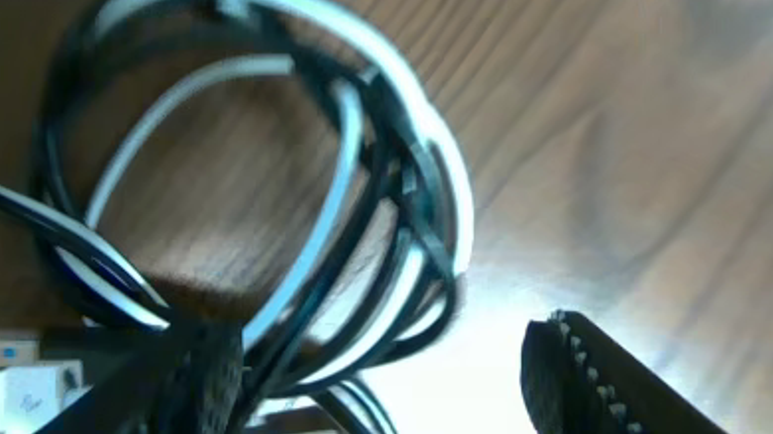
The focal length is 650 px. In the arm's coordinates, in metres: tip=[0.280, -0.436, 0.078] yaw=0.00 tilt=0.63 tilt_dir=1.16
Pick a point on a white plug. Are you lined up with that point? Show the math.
White plug: at (12, 397)
Spot straight below the gripper: (296, 281)
Gap right in the image ≈ -0.066 m
Gap up in the image ≈ -0.025 m
Image right, in the arm's axes = (cos(yaw), sin(yaw)) = (cos(0.00), sin(0.00)) = (1.000, 0.000)
Image up, in the arm's axes = (-sin(yaw), cos(yaw)) = (0.000, 1.000)
Move = gap right * image right + gap up * image up = -0.066 * (1.000, 0.000) + (-0.025) * (0.000, 1.000) = (-0.066, -0.025) m
Target = tip + move = (0.280, -0.436) + (-0.066, -0.025) = (0.214, -0.461) m
Length of the move = sqrt((-0.066)^2 + (-0.025)^2) = 0.071 m
Lined up (within 0.02 m)? 0.071 >= 0.02, so no
